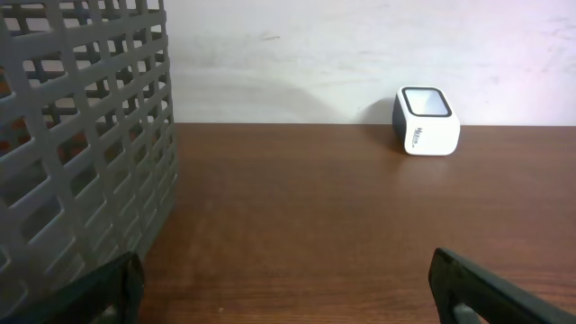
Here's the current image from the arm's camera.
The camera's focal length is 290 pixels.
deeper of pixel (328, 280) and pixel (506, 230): pixel (506, 230)
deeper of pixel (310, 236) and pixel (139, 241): pixel (310, 236)
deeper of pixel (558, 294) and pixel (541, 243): pixel (541, 243)
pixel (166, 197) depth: 33.7 centimetres
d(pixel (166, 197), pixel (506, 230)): 40.7 centimetres
